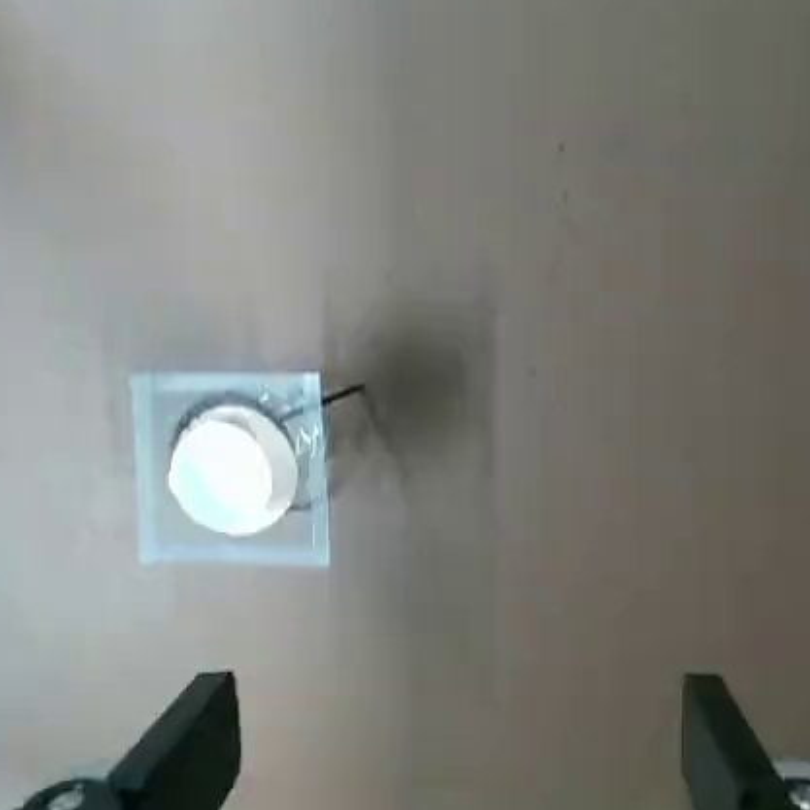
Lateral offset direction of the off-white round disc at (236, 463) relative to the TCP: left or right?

In the photo, the off-white round disc at (236, 463) is found to the left of the gripper.

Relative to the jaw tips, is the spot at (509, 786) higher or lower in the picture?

The spot at (509, 786) is lower in the picture.

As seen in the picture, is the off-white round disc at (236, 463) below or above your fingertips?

The off-white round disc at (236, 463) appears above the fingertips in the picture.

